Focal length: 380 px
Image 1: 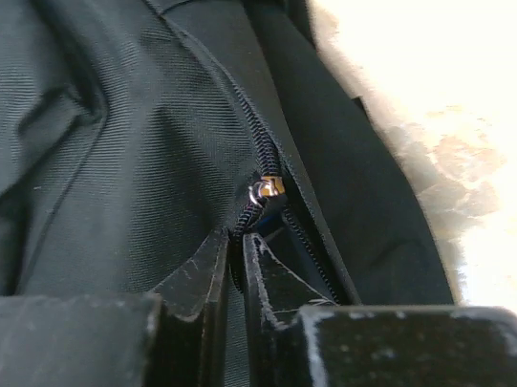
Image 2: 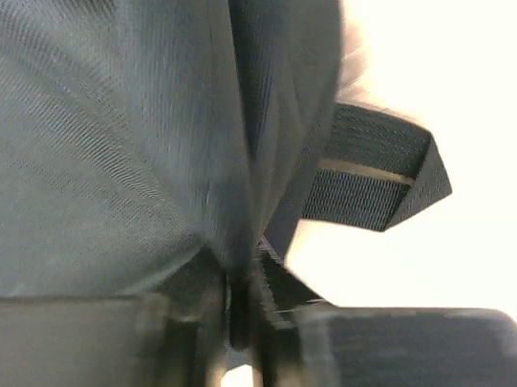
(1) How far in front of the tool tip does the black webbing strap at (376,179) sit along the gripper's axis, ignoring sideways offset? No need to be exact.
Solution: The fingertips would draw level with the black webbing strap at (376,179) after a forward move of 0.03 m.
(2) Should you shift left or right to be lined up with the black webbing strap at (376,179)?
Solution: The black webbing strap at (376,179) lies to the gripper's right.
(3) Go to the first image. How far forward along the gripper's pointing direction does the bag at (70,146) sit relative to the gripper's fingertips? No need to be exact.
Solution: Ignoring sideways offset, the bag at (70,146) is ahead of the fingertips along the gripper's pointing direction by 0.04 m.
